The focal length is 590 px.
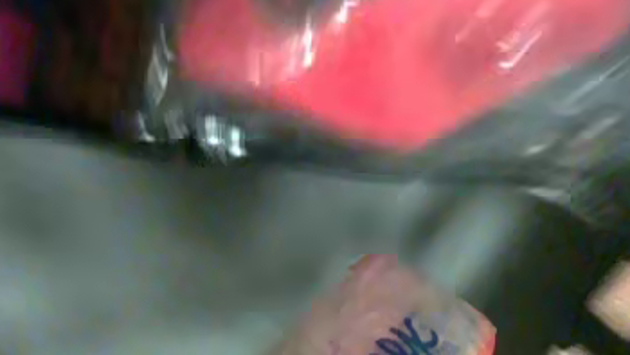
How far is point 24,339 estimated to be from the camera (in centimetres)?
11.6

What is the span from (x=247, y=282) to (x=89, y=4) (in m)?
0.059

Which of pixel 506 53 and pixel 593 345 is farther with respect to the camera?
pixel 593 345

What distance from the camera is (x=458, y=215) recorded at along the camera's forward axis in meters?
0.122

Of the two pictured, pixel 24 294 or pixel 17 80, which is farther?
pixel 24 294

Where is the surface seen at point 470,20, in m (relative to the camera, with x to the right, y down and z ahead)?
(0.019, -0.019, 0.073)

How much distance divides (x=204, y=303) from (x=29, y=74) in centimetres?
5.4

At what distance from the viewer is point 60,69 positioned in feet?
0.299

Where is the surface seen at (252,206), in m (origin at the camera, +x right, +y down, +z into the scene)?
(-0.012, 0.006, 0.112)

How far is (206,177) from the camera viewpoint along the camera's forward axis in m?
0.108

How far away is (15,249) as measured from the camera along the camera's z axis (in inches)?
4.30

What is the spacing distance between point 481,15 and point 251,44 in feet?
0.094

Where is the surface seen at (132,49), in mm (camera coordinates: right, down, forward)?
(-26, -18, 88)

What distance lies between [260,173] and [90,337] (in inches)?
1.95

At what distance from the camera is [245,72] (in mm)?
76

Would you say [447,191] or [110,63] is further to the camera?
[447,191]

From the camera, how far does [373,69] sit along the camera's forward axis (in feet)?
0.252

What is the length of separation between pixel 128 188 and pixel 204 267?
22mm

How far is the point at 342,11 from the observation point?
73mm

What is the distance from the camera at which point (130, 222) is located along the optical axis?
0.110 m

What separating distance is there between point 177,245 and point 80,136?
0.091ft
